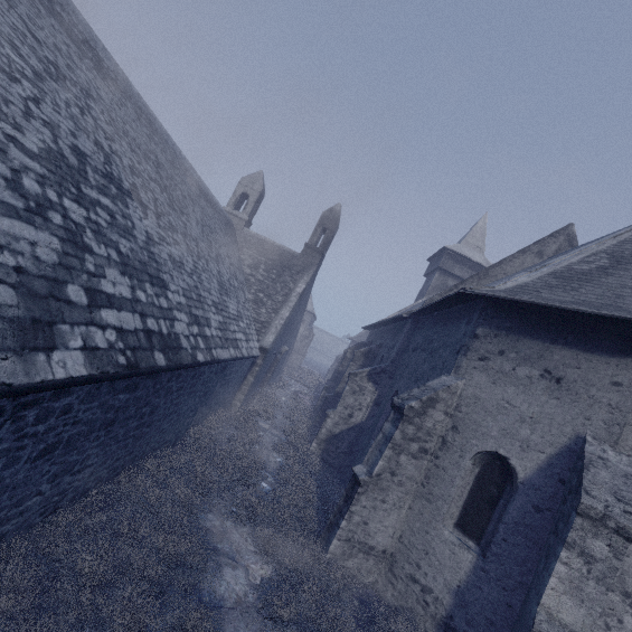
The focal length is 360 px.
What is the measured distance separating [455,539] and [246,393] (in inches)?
401

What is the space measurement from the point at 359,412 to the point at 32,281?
508 inches

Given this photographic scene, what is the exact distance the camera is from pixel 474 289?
29.6ft

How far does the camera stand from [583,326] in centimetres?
749

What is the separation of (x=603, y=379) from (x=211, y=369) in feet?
29.1

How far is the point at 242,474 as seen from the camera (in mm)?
9990

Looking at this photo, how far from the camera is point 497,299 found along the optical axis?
8.88 m

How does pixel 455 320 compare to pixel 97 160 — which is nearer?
pixel 97 160

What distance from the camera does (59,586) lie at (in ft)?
15.1

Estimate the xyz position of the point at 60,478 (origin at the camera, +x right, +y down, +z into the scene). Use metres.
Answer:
(-3.65, 2.31, 5.04)

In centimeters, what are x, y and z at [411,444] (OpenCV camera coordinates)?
(215, 292, 840)

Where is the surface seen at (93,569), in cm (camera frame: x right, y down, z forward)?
(-307, 349, 492)

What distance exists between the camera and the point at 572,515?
591cm

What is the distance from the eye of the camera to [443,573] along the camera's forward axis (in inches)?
297

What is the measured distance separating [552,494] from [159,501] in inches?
290

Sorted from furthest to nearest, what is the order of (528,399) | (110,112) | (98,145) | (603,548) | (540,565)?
(110,112) → (528,399) → (98,145) → (540,565) → (603,548)

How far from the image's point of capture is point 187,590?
221 inches

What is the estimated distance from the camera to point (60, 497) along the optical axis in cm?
530

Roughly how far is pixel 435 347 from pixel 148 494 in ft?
28.3

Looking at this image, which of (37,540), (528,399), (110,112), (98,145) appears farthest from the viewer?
(110,112)

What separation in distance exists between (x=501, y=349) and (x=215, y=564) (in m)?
7.40

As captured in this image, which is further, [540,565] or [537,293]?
[537,293]

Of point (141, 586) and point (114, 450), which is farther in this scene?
point (114, 450)
